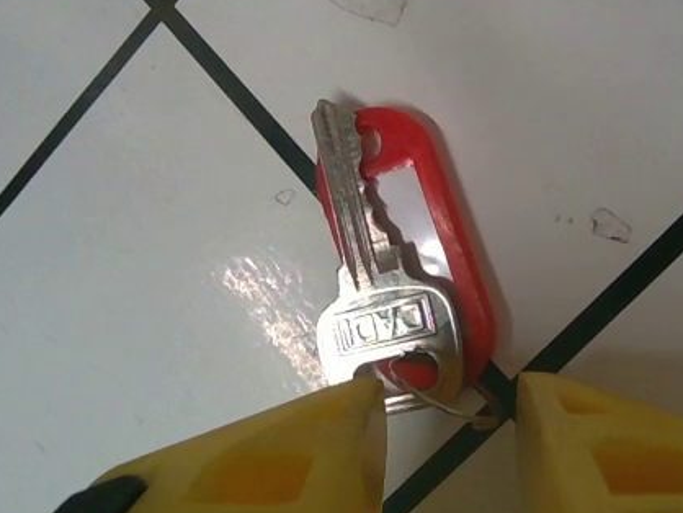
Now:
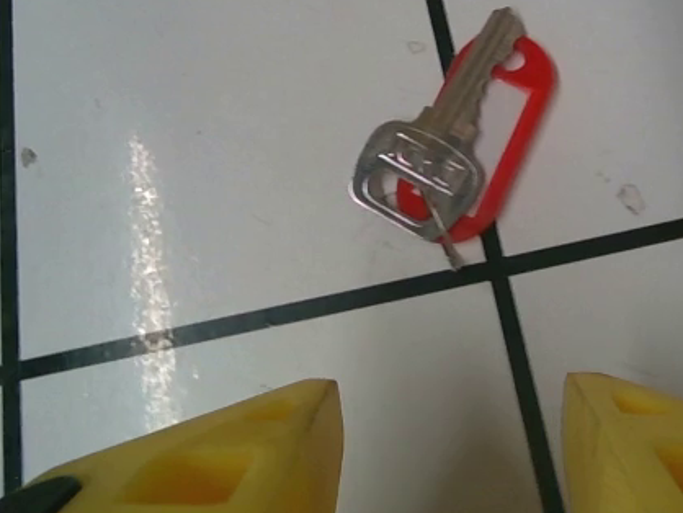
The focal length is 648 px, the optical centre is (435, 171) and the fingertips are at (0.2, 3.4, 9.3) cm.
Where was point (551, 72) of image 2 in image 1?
[420, 125]
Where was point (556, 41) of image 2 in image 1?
[415, 87]
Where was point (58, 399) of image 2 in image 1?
out of view
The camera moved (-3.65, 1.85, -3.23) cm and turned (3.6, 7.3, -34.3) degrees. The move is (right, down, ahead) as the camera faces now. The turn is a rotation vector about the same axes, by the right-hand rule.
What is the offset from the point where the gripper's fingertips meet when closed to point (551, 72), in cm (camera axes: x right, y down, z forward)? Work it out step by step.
In image 1: (420, 125)
Lens distortion: small
Without the rotation = (420, 125) rotated by (-3.6, -7.3, 34.3) degrees = (359, 139)
Disparity in x = 359 - 551 = -192 px
Pixels from centre = 359 - 435 = -76 px
Depth = (focal length * move right - pixels from centre * move ahead) / disparity = (648 * (-3.65) - (-76) * (-3.23)) / (-192) = (-2365.2 - 245.48) / (-192) = -2610.68 / (-192) = 13.6 cm
Right of the camera = (x - centre x) * depth / focal length = (551 - 435) * 13.6 / 648 = 2.4 cm
Down from the camera = (y - centre y) * depth / focal length = (72 - 171) * 13.6 / 648 = -2.1 cm
From the fingertips = (right, down, depth) - fingertips = (2.4, -2.1, 13.6) - (0.2, 3.4, 9.3) = (2.2, -5.5, 4.3) cm
Is that point where the fingertips would close? no
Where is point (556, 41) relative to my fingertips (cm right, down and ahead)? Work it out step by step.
In image 1: (415, 87)
Lens distortion: small
Without the rotation = (415, 87) rotated by (-3.6, -7.3, 34.3) degrees = (376, 105)
Disparity in x = 376 - 556 = -180 px
Pixels from centre = 376 - 435 = -59 px
Depth = (focal length * move right - pixels from centre * move ahead) / disparity = (648 * (-3.65) - (-59) * (-3.23)) / (-180) = (-2365.2 - 190.57) / (-180) = -2555.77 / (-180) = 14.2 cm
Right of the camera = (x - centre x) * depth / focal length = (556 - 435) * 14.2 / 648 = 2.7 cm
Down from the camera = (y - centre y) * depth / focal length = (41 - 171) * 14.2 / 648 = -2.8 cm
From the fingertips = (right, down, depth) - fingertips = (2.7, -2.8, 14.2) - (0.2, 3.4, 9.3) = (2.5, -6.2, 4.9) cm
Is that point where the fingertips would close? no
